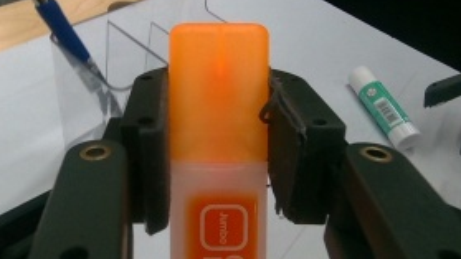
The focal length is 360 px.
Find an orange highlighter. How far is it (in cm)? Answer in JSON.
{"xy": [207, 137], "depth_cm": 8.8}
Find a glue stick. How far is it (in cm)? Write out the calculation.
Pixel: (385, 109)
Opposite edges: (354, 69), (412, 146)
Span in pixels = sqrt((412 - 354)**2 + (146 - 69)**2) = 96 px
Physical span ~ 9.9 cm
Distance from the camera = focal length * physical span / span in pixels = 360 * 9.9 / 96 = 37.1 cm
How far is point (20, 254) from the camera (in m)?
0.065
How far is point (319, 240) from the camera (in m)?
0.260
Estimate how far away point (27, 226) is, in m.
0.072
